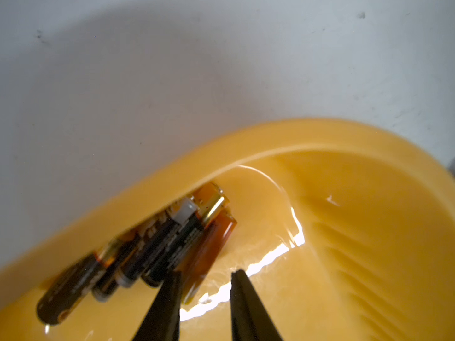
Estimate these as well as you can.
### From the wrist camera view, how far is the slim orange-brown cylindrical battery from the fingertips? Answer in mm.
19

